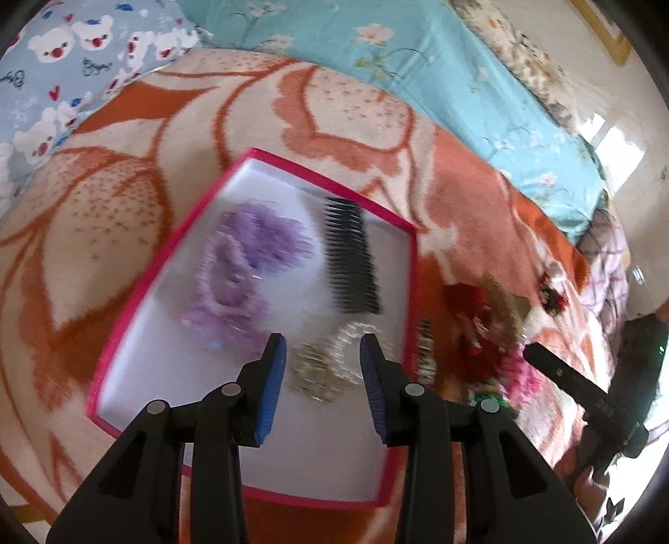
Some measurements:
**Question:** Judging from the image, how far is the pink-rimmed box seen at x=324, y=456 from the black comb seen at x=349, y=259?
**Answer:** 17.4 cm

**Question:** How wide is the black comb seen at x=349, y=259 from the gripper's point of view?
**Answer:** 4.3 cm

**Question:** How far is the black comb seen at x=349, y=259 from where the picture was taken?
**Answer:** 24.5 cm

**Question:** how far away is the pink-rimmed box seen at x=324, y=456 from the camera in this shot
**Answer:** 15.2 cm

